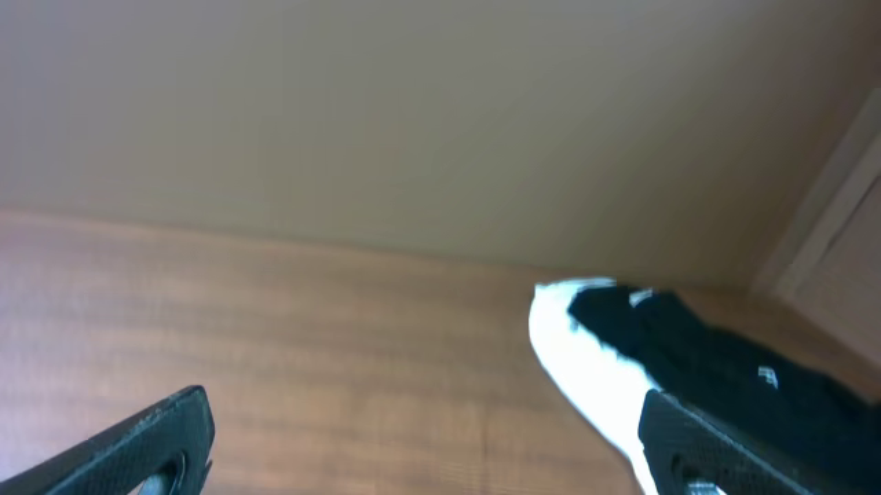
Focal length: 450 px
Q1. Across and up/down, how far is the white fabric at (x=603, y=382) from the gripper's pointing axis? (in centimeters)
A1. right: 15.3 cm, down: 21.5 cm

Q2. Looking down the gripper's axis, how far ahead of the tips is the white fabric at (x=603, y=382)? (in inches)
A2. 9.9 in

